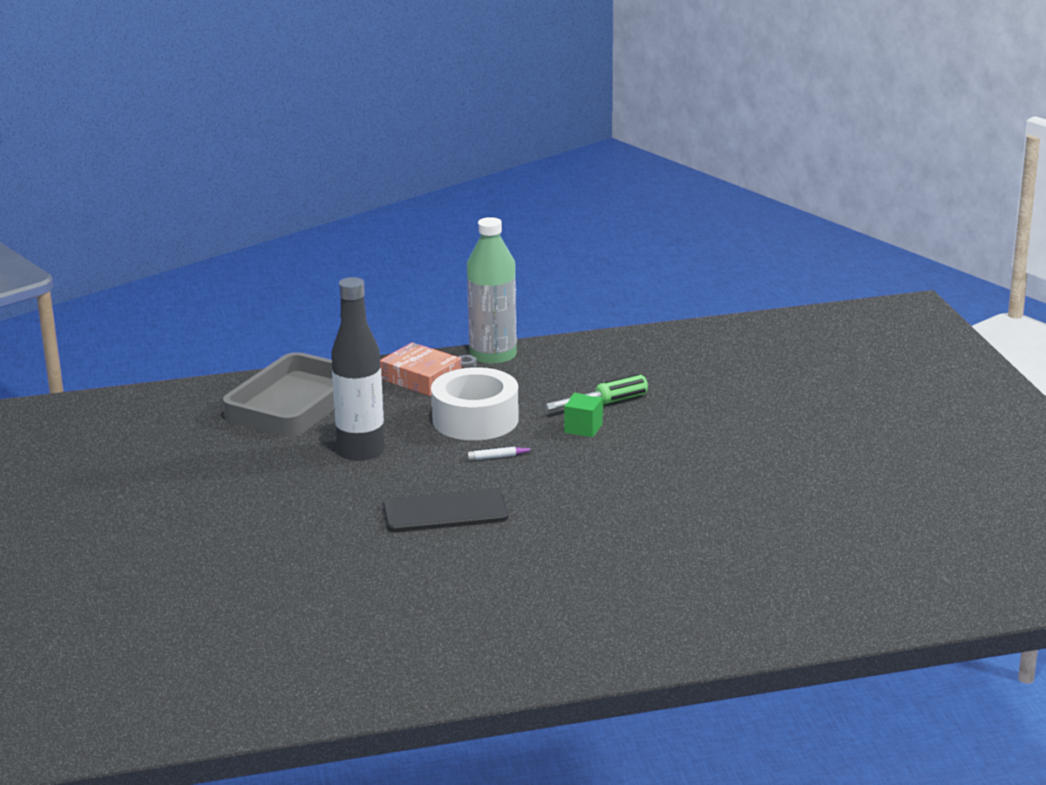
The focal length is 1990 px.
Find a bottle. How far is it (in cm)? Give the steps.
Position in the image: (491, 296)
Edge pixels: (489, 218), (493, 363)
Size in the image = √((493 − 489)² + (363 − 218)²) = 145 px
True size ≈ 20.3 cm
Distance = focal length × true size / size in the image = 1990 × 20.3 / 145 = 278.6 cm
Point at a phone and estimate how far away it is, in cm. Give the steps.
Position in the image: (444, 510)
Edge pixels: (384, 515), (505, 504)
Size in the image = √((505 − 384)² + (515 − 504)²) = 121 px
True size ≈ 14.5 cm
Distance = focal length × true size / size in the image = 1990 × 14.5 / 121 = 238.5 cm
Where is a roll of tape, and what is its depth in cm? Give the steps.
Position in the image: (474, 404)
Edge pixels: (432, 405), (517, 403)
Size in the image = √((517 − 432)² + (405 − 403)²) = 85 px
True size ≈ 10.8 cm
Distance = focal length × true size / size in the image = 1990 × 10.8 / 85 = 252.8 cm
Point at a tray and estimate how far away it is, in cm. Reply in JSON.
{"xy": [283, 396], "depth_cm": 265.6}
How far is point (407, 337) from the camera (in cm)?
483.1
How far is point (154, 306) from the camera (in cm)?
501.2
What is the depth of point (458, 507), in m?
2.377
